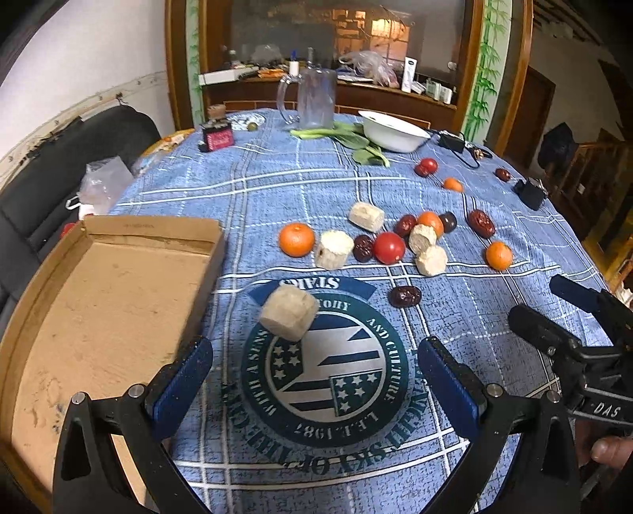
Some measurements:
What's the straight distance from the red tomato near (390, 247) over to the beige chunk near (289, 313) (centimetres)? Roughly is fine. approximately 11 centimetres
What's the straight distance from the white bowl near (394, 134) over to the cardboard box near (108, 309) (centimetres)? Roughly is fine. approximately 48 centimetres
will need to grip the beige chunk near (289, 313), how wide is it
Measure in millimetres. approximately 33 millimetres
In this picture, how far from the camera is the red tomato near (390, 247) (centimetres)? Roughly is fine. approximately 21 centimetres
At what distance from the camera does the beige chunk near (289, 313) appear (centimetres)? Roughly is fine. approximately 15 centimetres
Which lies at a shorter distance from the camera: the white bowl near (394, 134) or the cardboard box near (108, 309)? the cardboard box
